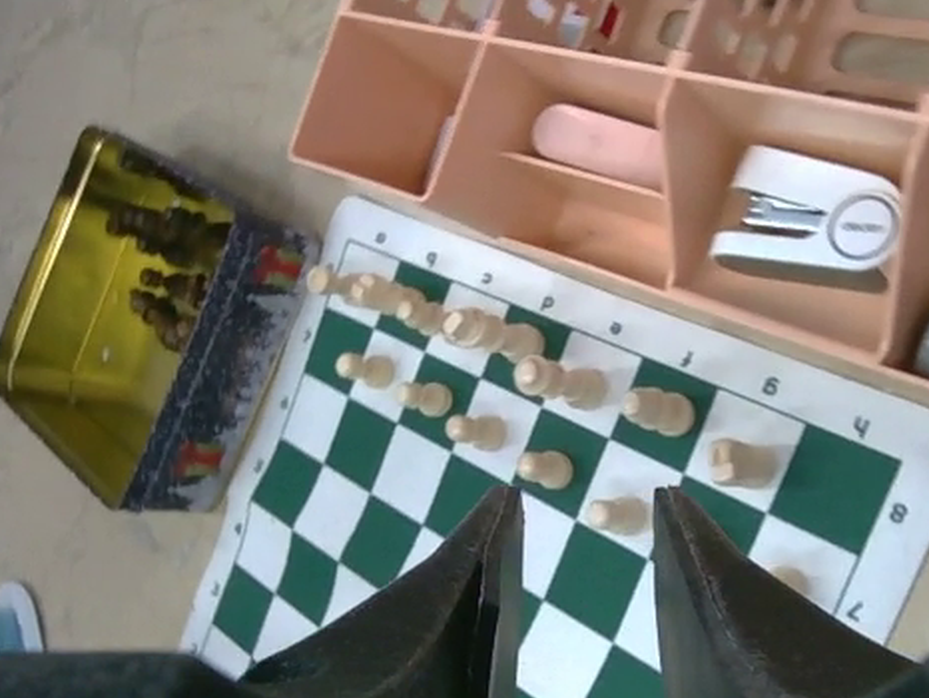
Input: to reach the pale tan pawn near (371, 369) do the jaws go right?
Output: no
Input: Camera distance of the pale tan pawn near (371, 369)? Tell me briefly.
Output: Estimated at 416 millimetres.
